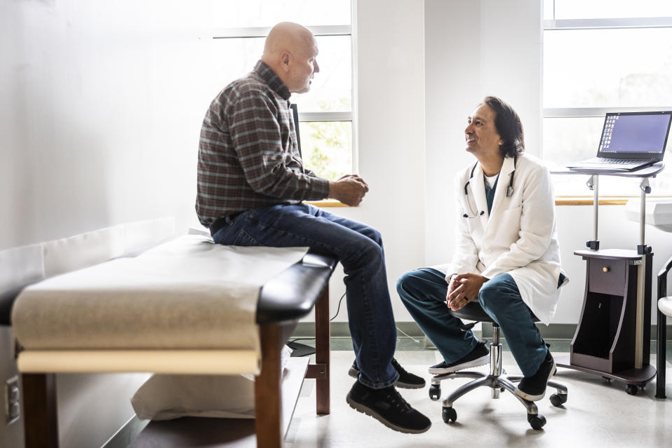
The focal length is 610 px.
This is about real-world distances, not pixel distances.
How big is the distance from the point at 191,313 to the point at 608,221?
305 cm

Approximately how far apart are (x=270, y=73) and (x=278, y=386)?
1260 millimetres

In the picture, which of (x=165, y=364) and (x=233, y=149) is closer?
(x=165, y=364)

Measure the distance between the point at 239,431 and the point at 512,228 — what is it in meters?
1.45

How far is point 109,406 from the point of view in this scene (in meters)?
2.16

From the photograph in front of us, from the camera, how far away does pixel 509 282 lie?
7.98ft

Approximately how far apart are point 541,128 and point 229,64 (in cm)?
203

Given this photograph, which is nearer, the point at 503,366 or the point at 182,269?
the point at 182,269

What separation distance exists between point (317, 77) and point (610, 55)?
6.07 feet

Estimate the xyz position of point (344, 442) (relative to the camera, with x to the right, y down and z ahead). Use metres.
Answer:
(0.03, 0.84, 2.32)

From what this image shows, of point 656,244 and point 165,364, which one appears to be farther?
point 656,244

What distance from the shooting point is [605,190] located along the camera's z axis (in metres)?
3.80

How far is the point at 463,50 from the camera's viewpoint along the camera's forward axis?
347cm

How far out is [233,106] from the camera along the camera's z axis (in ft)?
6.46

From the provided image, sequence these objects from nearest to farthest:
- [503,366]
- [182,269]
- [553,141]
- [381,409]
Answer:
[182,269], [381,409], [503,366], [553,141]

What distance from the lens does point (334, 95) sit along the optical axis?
3965mm

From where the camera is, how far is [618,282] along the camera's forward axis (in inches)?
114

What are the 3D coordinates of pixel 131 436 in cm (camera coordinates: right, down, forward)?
(-78, 81, 230)

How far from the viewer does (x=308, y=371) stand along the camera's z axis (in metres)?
2.47

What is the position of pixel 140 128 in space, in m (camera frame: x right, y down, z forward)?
(-0.80, -0.39, 2.49)

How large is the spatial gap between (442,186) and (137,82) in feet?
5.92

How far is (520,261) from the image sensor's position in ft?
8.37

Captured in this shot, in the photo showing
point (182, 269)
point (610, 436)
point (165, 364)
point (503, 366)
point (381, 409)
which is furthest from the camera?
point (503, 366)
